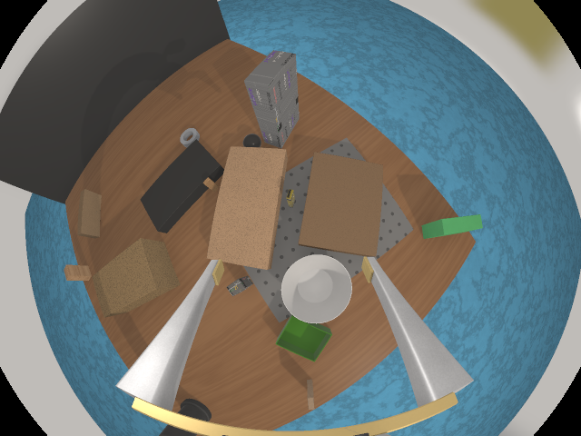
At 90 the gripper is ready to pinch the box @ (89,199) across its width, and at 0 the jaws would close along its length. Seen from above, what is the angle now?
79 deg
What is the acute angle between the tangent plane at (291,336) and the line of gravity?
90 deg
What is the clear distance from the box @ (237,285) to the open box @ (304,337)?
3.9 inches
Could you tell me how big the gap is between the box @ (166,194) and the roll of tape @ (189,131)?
0.9 inches
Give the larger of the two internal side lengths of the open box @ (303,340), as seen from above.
3.3 inches
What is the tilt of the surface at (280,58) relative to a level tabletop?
0 deg
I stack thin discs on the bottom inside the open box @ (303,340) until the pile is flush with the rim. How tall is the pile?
1.3 inches
